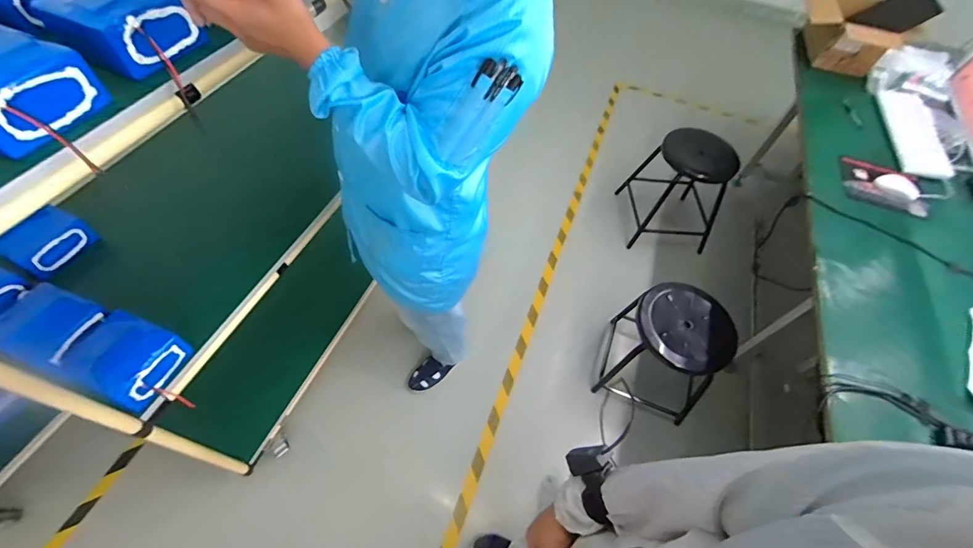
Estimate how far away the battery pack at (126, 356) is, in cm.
79.7
